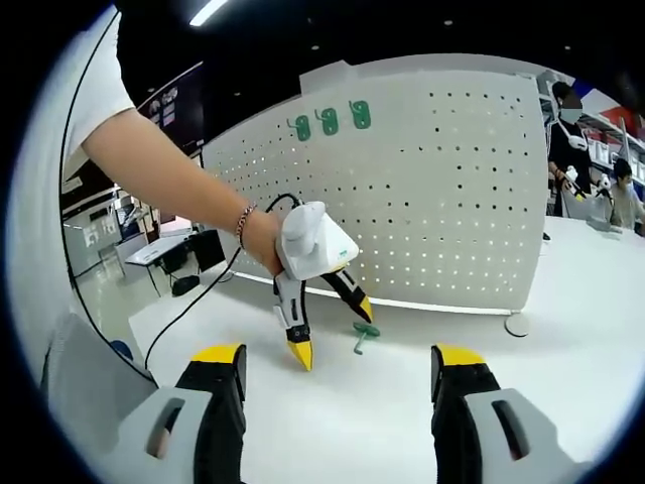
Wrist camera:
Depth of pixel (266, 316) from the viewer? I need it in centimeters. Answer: Approximately 37.9cm.
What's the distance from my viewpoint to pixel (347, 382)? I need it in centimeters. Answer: Approximately 22.7cm.
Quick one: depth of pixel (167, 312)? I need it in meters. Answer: Approximately 0.402m.
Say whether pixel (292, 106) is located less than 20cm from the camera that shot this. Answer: No.
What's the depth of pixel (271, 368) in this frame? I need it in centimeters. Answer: Approximately 25.7cm.
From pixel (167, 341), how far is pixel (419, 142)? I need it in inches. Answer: Approximately 22.2in.
